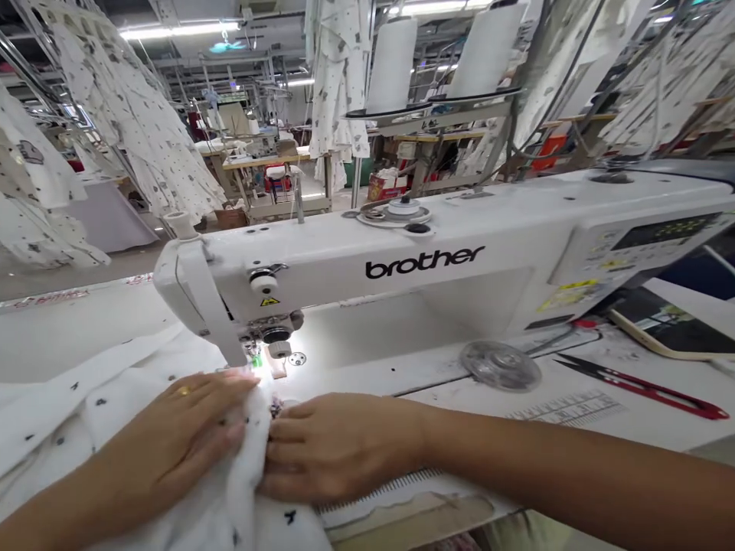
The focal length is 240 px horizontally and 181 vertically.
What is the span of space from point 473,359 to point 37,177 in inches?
28.43

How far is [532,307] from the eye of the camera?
0.325m

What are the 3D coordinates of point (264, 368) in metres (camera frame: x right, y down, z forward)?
(-0.122, 0.150, 0.268)

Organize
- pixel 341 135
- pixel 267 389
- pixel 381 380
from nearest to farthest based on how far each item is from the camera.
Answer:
pixel 267 389 < pixel 381 380 < pixel 341 135

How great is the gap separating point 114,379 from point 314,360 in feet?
0.768

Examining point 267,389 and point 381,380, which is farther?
point 381,380

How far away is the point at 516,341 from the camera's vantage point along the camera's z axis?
366 millimetres

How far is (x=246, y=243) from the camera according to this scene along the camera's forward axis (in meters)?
0.152

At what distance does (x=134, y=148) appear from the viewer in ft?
3.070

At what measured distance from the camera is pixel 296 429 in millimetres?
178

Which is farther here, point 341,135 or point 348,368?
point 341,135

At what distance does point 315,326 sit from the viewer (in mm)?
337

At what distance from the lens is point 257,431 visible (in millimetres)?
186

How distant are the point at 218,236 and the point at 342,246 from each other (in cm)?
9.4

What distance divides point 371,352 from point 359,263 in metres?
0.207

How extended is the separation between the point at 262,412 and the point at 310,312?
0.181 m

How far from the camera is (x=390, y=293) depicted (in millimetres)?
424

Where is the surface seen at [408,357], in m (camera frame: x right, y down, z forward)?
(0.045, 0.132, 0.323)

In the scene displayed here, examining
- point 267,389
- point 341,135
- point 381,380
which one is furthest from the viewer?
point 341,135

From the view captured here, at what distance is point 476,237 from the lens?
19.9 cm

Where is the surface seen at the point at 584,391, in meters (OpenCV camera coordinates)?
(0.205, 0.154, 0.319)

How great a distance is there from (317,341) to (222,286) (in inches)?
8.49
